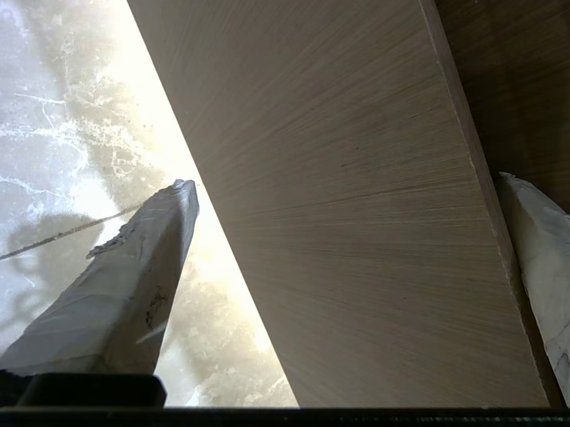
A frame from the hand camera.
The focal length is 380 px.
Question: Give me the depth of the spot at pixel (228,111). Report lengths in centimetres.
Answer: 20.6 centimetres or so.

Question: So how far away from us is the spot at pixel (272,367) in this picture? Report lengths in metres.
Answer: Somewhere near 0.517 metres.

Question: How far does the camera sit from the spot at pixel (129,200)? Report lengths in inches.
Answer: Roughly 18.2 inches from the viewpoint.

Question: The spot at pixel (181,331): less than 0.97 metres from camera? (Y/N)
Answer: Y

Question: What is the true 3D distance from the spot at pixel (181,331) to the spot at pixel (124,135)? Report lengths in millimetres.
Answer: It comes to 244 millimetres.

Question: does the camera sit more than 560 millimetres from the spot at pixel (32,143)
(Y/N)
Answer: N

